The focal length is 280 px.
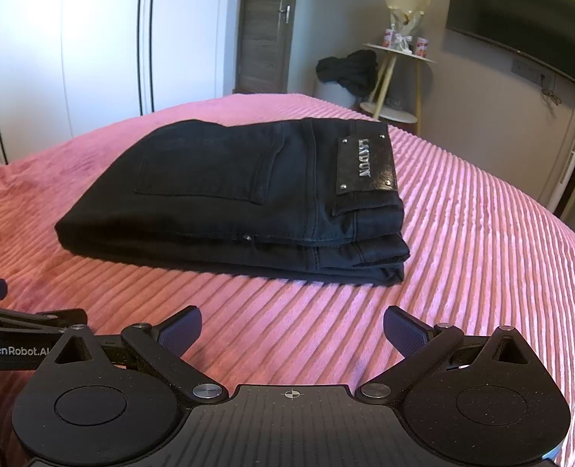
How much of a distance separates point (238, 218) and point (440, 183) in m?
0.324

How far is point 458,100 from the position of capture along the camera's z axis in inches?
58.07

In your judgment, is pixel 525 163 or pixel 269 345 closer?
pixel 269 345

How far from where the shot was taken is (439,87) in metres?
1.536

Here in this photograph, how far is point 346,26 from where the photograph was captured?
1.828m

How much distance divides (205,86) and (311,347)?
1.513m

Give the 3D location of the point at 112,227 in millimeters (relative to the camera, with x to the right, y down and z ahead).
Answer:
(-155, -7, 221)

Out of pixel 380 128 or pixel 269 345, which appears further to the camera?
pixel 380 128

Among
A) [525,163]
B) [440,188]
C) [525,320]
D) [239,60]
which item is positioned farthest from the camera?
[239,60]

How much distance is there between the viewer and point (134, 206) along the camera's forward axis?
0.232 meters

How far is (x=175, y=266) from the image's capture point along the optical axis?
22.8 cm

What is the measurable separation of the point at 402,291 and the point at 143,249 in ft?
0.732

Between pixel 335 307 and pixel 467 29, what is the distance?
194.6 cm

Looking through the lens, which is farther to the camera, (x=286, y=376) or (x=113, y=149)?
(x=113, y=149)

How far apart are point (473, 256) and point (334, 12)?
247.4 cm

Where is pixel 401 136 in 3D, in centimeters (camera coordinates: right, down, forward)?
(23.7, -20.5, 54.1)

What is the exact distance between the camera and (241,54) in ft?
9.228

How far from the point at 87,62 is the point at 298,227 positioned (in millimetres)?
1355

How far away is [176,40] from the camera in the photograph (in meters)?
1.095

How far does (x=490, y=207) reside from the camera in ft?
1.164

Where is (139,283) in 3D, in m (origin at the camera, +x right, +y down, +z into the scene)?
(-0.120, 0.040, 0.209)

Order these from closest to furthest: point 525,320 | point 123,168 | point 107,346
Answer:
point 107,346 < point 525,320 < point 123,168

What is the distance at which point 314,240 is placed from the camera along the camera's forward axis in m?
0.224
